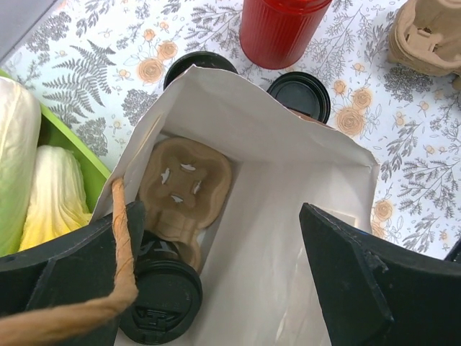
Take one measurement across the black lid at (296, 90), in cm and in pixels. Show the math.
True span ~ 8.3 cm
Opposite edges: (274, 81), (330, 104)
Span in the image = sqrt((330 - 274)**2 + (104 - 81)**2) = 61 px
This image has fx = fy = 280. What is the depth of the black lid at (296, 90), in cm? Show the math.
Distance from the camera = focal length * true span / span in the image = 280 * 8.3 / 61 = 38.1 cm
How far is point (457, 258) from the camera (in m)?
0.411
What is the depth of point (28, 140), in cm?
30.6
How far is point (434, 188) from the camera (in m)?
0.422
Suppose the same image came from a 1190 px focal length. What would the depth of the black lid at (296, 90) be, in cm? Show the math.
Distance from the camera = focal length * true span / span in the image = 1190 * 8.3 / 61 = 161.9 cm
